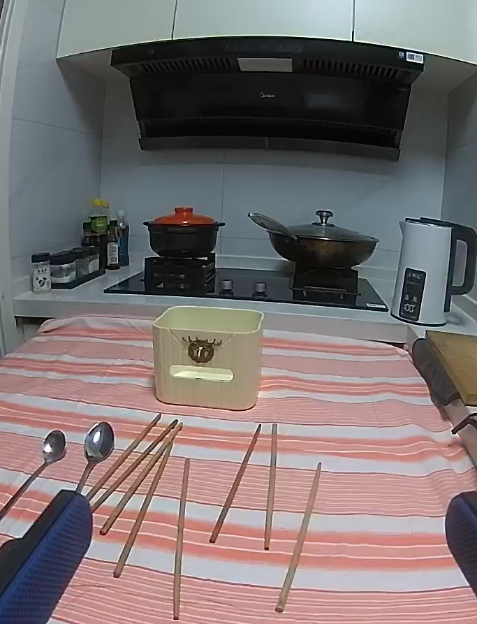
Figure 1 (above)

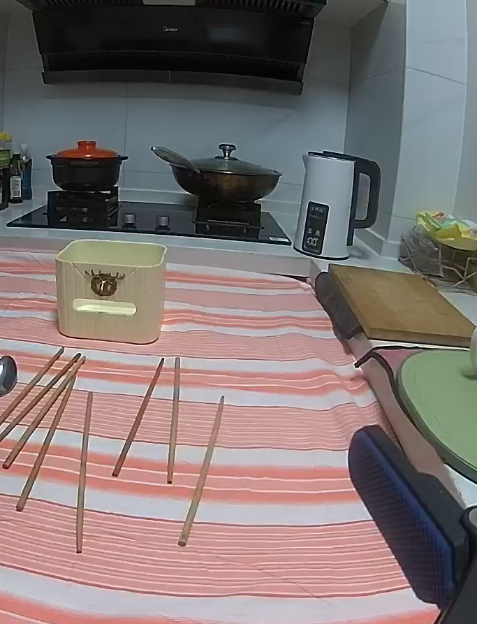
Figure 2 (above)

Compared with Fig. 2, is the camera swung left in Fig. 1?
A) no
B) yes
B
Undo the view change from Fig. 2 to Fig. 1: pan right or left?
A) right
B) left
A
